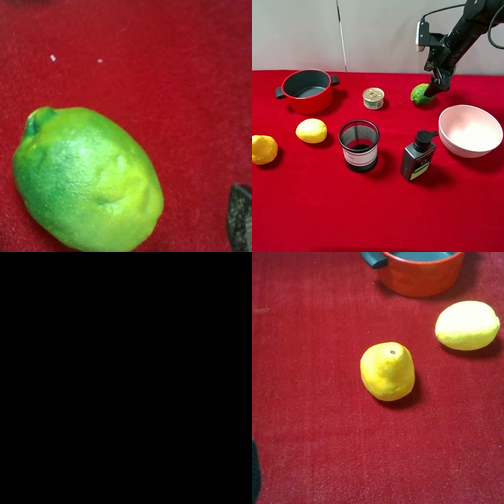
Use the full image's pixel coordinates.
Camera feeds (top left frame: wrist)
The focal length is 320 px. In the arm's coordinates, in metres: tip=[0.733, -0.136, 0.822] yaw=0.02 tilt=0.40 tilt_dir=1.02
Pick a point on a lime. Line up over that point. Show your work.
Lime: at (87, 179)
Spot straight below the gripper: (100, 195)
Offset right in the picture ≈ -0.006 m
Offset up in the picture ≈ 0.007 m
Picture right, in the arm's axes = (cos(yaw), sin(yaw)) = (cos(0.02), sin(0.02)) = (1.000, 0.020)
Picture up, in the arm's axes = (-sin(yaw), cos(yaw)) = (-0.020, 1.000)
Move = offset right × picture right + offset up × picture up = -0.006 × (1.000, 0.020) + 0.007 × (-0.020, 1.000) = (-0.006, 0.007) m
Goal = tip + move = (0.733, -0.136) + (-0.006, 0.007) = (0.727, -0.129) m
Distance to move = √((-0.006)² + 0.007²) = 0.009 m
Already lined up (within 0.02 m)? 0.009 < 0.02, so yes
